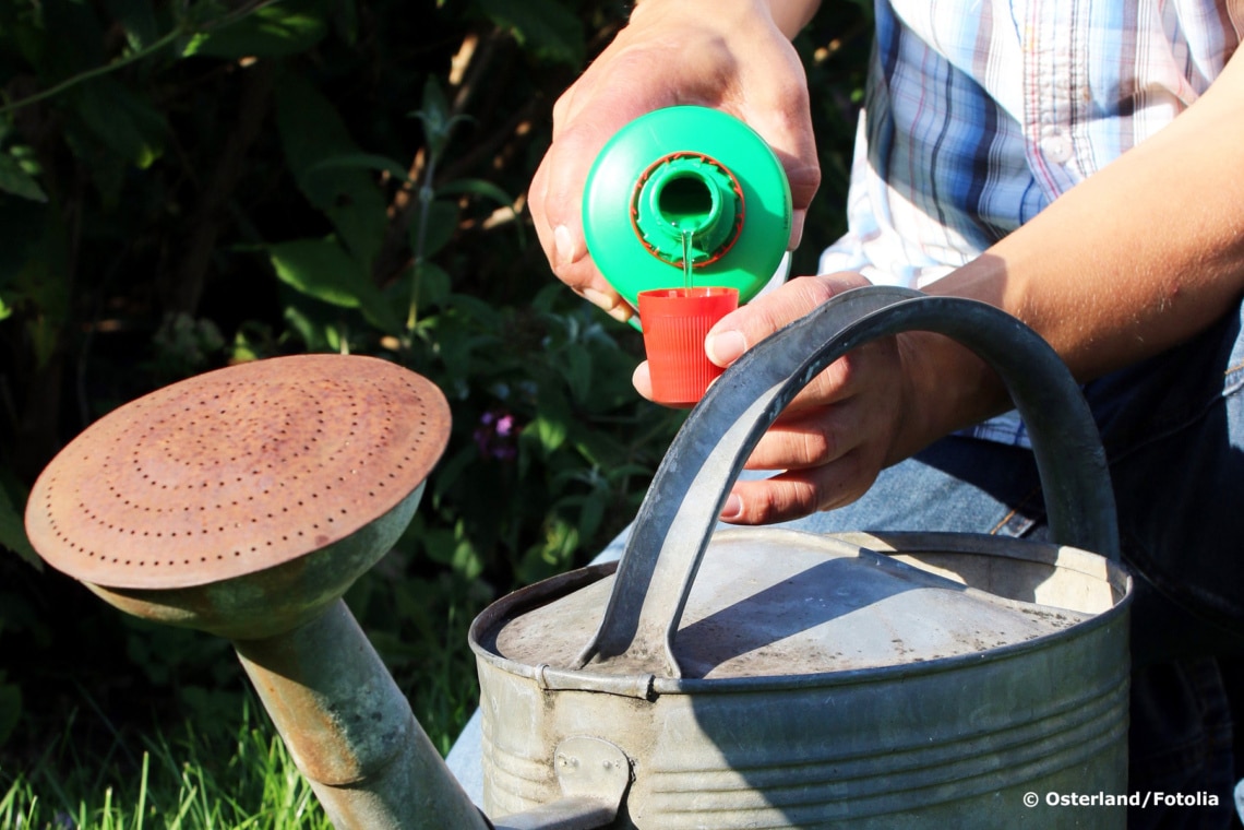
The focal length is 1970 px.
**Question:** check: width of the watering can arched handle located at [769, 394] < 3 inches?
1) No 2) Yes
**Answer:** 1

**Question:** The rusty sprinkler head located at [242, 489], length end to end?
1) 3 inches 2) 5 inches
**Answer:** 2

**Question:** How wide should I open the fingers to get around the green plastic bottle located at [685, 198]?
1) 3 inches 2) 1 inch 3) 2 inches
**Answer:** 1

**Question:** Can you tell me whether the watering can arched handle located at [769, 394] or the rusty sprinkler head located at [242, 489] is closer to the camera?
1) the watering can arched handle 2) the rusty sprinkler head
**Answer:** 2

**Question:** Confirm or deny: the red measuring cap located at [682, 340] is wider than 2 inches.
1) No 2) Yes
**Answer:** 1

